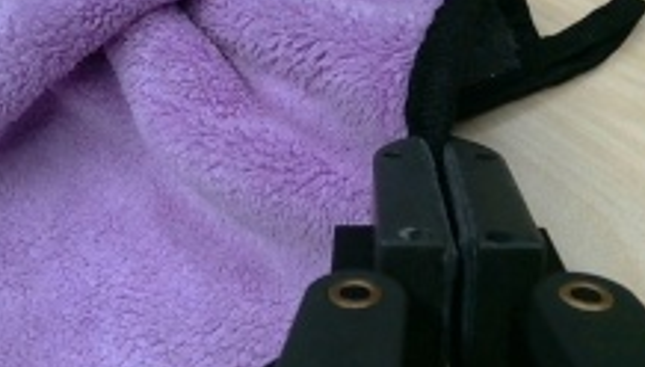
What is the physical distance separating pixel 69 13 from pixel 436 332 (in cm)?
13.6

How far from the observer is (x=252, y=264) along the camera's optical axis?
153mm

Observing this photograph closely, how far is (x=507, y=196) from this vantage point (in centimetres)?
8.4

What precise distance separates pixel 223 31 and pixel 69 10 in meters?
0.040

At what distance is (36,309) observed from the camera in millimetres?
168

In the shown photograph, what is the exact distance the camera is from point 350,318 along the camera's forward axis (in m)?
0.067

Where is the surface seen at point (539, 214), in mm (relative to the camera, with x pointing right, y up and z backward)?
(56, -8, -162)

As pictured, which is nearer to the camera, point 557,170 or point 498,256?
point 498,256

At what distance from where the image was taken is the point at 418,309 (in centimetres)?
7.7

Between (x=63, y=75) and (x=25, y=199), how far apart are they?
0.126 ft

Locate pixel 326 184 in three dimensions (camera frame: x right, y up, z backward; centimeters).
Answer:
(0.1, 0.0, -14.2)

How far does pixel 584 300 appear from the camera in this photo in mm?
70

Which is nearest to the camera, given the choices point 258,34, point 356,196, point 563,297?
point 563,297

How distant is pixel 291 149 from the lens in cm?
15.1

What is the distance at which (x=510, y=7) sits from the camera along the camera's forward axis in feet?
0.590

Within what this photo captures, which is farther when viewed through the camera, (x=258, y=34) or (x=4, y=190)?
(x=4, y=190)

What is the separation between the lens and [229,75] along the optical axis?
0.163m

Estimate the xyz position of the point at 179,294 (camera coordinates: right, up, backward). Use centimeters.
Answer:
(-3.3, -2.6, -15.5)

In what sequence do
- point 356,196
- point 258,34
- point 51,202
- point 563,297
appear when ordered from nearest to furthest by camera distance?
1. point 563,297
2. point 356,196
3. point 258,34
4. point 51,202

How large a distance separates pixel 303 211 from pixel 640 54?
114 mm

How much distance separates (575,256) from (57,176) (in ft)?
0.463
